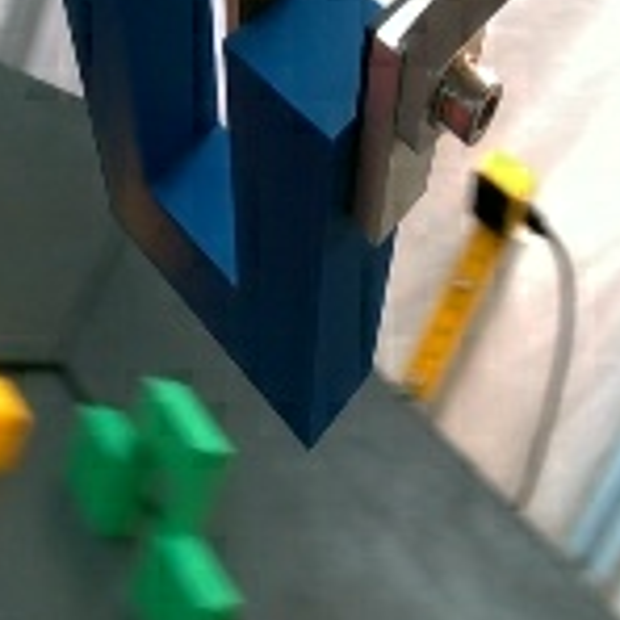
Work out how far point (85, 131) is from the camera's viewpoint. Use centimetres. Format: JSON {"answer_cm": 63.8}
Length of the straight line joining point (617, 387) and point (391, 123) (centimetres)? Format: JSON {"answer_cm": 51.6}
Along the viewing direction, how far away is point (56, 106) (centimetres)? Format: JSON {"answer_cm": 61.0}
Camera-wise, point (617, 387) or point (391, 123), which is closer? Format: JSON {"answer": "point (391, 123)"}
how far is it point (56, 106) to point (429, 345)
Use centimetres. Format: JSON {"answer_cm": 39.0}
